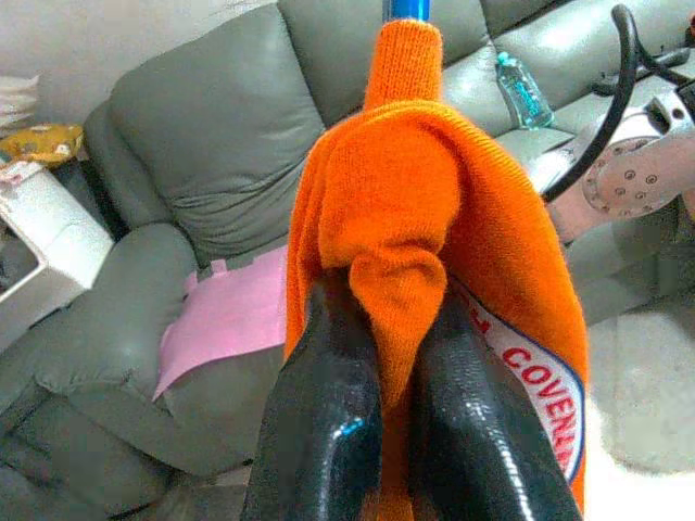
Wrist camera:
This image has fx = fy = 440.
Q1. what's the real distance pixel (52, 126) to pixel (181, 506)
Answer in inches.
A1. 41.8

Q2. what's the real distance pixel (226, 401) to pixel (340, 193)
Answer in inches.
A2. 35.2

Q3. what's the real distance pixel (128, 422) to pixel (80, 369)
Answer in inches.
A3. 6.4

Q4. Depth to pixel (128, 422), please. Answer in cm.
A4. 91.8

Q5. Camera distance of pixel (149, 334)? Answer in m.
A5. 0.906

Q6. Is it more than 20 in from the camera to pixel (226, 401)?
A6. Yes.

